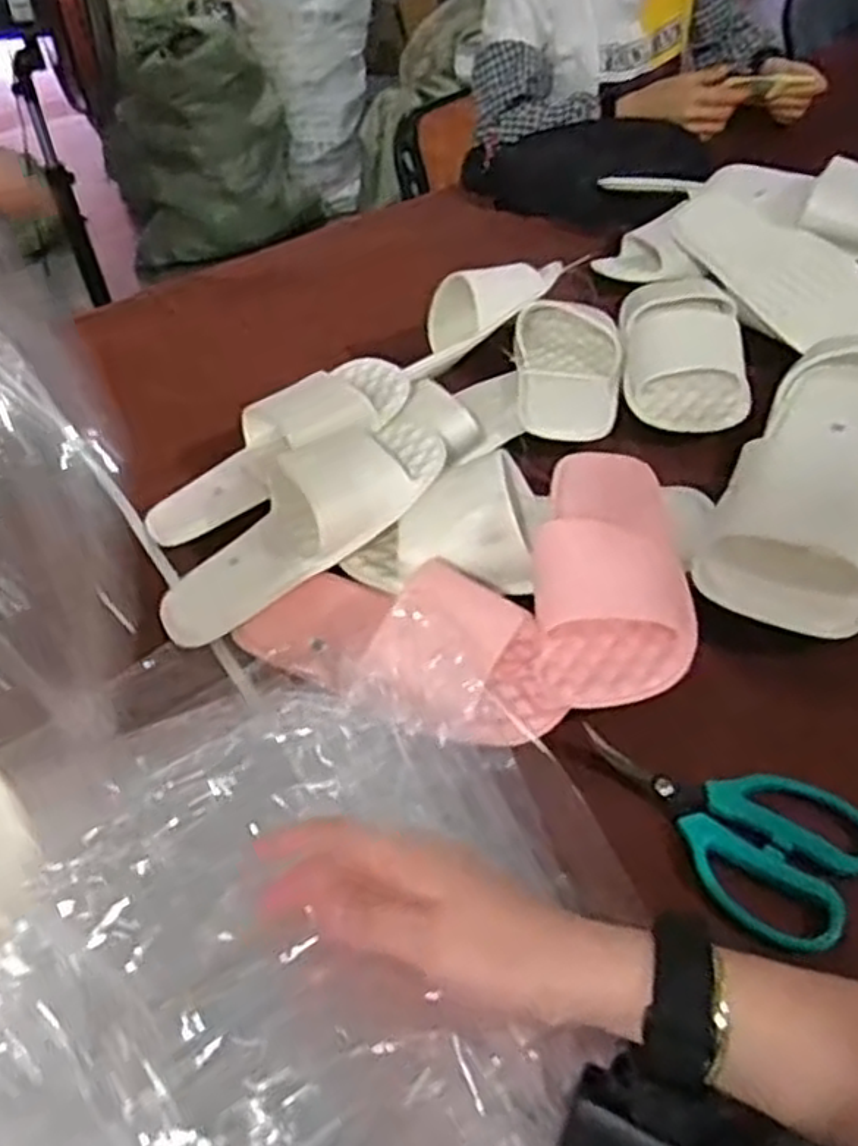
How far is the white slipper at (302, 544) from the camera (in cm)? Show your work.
Opposite edges: (163, 625), (440, 441)
Physical size across the view ≈ 23.6 cm
Apparent size = sqrt((440 - 163)^2 + (625 - 441)^2) = 333 px
Focal length ≈ 930 px
Distance = focal length * physical size / apparent size = 930 * 23.6 / 333 = 65.9 cm
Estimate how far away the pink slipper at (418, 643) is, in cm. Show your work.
Opposite edges: (269, 607), (563, 718)
Physical size across the view ≈ 19.7 cm
Apparent size = sqrt((563 - 269)^2 + (718 - 607)^2) = 314 px
Distance = focal length * physical size / apparent size = 930 * 19.7 / 314 = 58.3 cm
